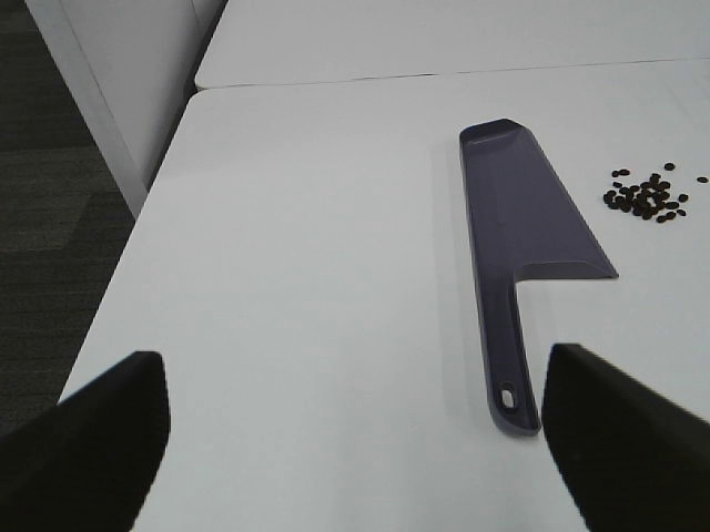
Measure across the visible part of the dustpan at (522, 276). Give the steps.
Real size: about 11.2 cm
Opposite edges: (475, 282), (611, 266)
Apparent size = sqrt((611 - 475)^2 + (282 - 266)^2) = 137 px
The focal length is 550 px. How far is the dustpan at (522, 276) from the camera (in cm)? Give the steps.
Depth = focal length * real size / apparent size = 550 * 11.2 / 137 = 45.0 cm
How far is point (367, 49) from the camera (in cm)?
71.0
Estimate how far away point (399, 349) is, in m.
0.411
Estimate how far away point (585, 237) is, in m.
0.471
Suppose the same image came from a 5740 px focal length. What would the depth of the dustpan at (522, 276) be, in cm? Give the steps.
Depth = focal length * real size / apparent size = 5740 * 11.2 / 137 = 469.3 cm
